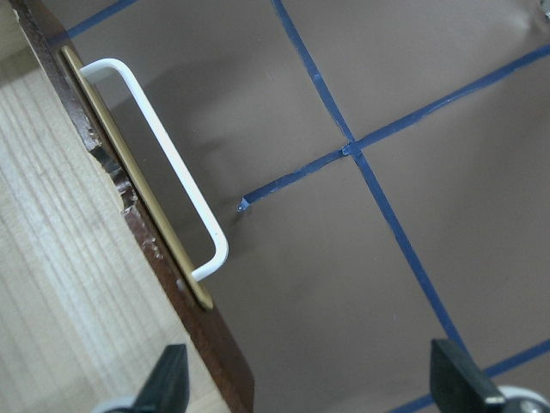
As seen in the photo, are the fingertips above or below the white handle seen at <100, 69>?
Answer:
below
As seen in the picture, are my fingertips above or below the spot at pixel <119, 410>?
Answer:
above
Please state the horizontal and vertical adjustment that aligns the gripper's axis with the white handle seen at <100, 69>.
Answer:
13.7 cm left, 14.4 cm up
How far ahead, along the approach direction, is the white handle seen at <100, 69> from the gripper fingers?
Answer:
13.3 cm
